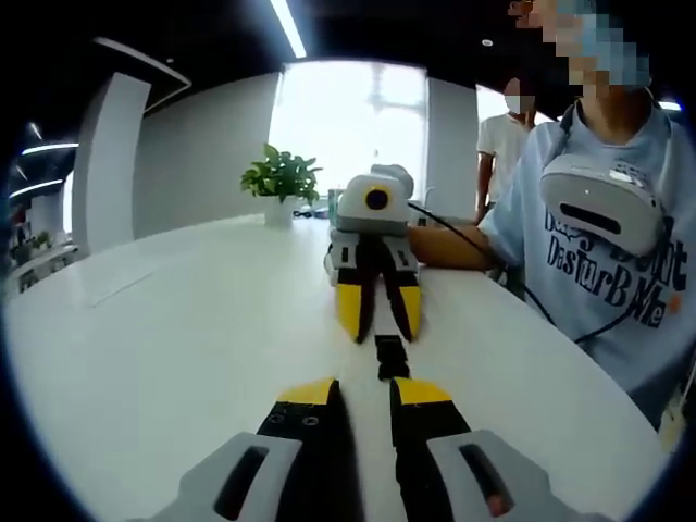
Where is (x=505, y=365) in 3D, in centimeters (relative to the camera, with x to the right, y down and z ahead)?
(11.4, 7.3, 14.2)

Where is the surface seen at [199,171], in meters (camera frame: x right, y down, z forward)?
(-1.944, -1.237, 2.147)

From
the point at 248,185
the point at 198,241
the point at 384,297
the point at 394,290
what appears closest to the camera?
the point at 394,290

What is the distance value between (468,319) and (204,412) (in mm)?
237

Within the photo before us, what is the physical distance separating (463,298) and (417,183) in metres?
2.424

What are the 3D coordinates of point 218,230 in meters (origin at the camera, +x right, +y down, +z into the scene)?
(-0.539, -0.162, 0.764)

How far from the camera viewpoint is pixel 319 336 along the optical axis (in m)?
0.180

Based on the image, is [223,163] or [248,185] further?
[223,163]

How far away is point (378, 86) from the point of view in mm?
2075

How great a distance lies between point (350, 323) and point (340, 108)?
2.763 meters

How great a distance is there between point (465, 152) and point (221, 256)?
8.956ft

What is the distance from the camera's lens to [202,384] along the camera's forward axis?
10.9cm

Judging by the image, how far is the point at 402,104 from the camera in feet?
7.046

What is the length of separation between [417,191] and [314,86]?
1801 mm

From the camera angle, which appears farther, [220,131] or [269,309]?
[220,131]

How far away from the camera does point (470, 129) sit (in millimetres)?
2131

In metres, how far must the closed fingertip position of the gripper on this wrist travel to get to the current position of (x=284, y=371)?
0.049

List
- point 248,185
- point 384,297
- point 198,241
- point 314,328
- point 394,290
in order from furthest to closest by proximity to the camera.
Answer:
point 248,185 > point 198,241 > point 384,297 > point 394,290 > point 314,328

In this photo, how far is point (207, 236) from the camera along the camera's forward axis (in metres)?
0.619

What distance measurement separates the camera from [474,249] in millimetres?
370

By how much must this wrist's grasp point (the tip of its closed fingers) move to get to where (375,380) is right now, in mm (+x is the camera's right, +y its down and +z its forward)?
(14, 18, 11)

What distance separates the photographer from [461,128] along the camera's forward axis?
2132 millimetres

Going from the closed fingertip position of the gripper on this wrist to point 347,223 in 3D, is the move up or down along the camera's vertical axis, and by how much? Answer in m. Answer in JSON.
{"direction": "up", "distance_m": 0.104}

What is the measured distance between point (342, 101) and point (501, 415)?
2.905 meters

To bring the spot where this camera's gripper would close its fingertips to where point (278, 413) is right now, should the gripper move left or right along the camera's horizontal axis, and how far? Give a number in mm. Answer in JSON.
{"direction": "left", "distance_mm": 28}

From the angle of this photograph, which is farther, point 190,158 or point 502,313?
point 190,158

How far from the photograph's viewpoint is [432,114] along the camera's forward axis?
2104mm
